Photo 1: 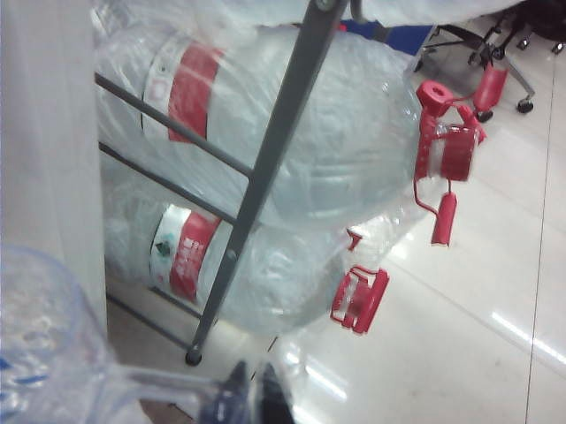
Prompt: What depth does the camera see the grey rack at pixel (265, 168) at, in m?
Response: It's 0.36 metres away.

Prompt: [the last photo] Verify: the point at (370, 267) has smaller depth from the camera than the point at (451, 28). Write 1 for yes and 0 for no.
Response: 1

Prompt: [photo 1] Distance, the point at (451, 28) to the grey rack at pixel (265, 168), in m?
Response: Somewhere around 1.96 metres.

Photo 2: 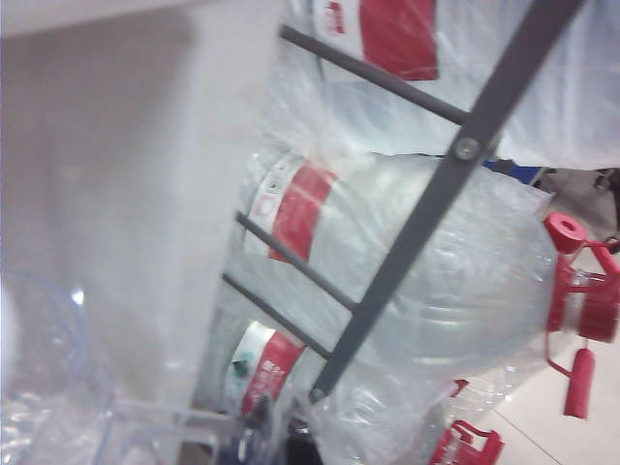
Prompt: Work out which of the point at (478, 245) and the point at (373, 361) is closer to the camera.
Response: The point at (478, 245).

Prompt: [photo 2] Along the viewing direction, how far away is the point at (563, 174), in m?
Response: It's 1.89 metres away.

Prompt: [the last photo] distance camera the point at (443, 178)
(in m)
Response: Maybe 0.27 metres.

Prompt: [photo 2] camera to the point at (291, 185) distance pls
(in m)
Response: Close to 0.48 metres.

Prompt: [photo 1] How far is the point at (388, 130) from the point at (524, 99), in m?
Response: I get 1.79 metres.

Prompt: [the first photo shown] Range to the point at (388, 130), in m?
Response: 0.42 metres.

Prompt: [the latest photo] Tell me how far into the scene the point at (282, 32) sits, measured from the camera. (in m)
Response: Looks like 0.35 metres.

